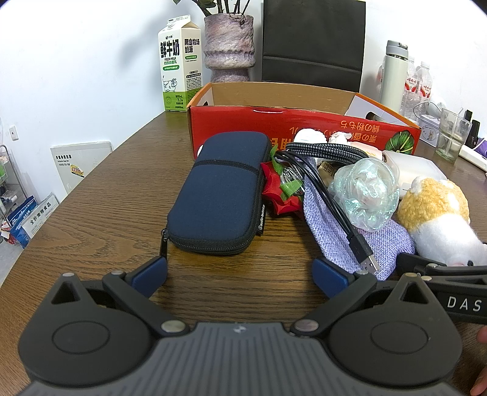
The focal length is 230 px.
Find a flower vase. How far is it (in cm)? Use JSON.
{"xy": [228, 45], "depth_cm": 43.9}
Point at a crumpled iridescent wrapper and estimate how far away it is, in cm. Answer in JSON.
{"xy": [365, 191], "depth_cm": 15.6}
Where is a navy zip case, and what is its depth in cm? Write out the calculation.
Location: (219, 195)
Endpoints: (179, 192), (263, 200)
Apparent size = sqrt((263 - 179)^2 + (200 - 192)^2) = 84 px
True size ≈ 6.6 cm
Depth = focal length * true size / apparent size = 230 * 6.6 / 84 = 18.1 cm
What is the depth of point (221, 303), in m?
0.13
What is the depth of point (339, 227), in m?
0.16
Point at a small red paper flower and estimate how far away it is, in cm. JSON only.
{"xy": [277, 191], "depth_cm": 17.9}
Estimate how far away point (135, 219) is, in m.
0.20
